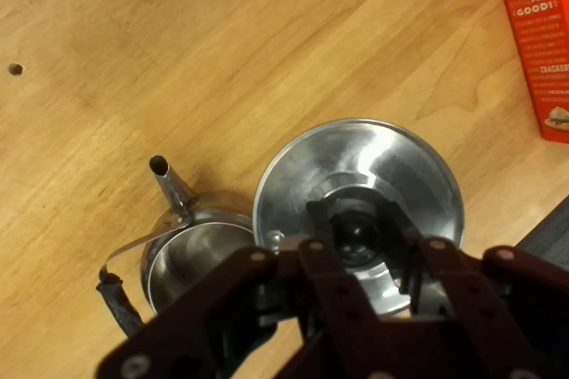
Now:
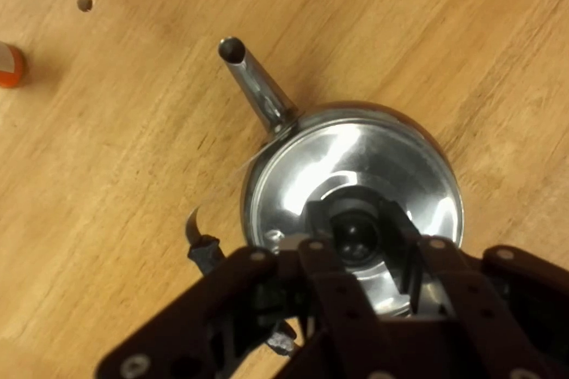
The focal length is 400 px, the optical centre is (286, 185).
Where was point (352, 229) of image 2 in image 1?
moved
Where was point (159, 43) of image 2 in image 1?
[77, 112]
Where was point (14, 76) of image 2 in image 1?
out of view
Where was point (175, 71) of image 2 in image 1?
[88, 135]
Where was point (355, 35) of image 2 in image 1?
[231, 135]
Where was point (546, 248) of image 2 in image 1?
hidden
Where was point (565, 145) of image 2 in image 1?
hidden
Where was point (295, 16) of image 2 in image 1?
[189, 114]
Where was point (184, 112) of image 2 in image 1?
[91, 167]
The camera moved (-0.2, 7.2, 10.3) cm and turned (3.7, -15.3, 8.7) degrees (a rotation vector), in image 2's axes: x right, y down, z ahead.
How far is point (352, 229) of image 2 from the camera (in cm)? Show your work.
In image 1: it moved, so can't triangulate
Depth by eye ≈ 16.2 cm
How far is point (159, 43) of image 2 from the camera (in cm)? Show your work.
In image 1: (77, 112)
Lens distortion: small
Corrected for the turn = (77, 112) rotated by (-3.7, 15.3, -8.7) degrees = (194, 166)
Shift in y = 166 − 43 = 123 px
Pixels from centre = 166 − 185 = -19 px
Depth = (focal length × move down − pixels from centre × move ahead) ÷ shift = (400 × 7.2 − (-19) × 10.3) ÷ 123 = (2880 − (-195.7)) ÷ 123 = 3075.7 ÷ 123 = 25.0 cm
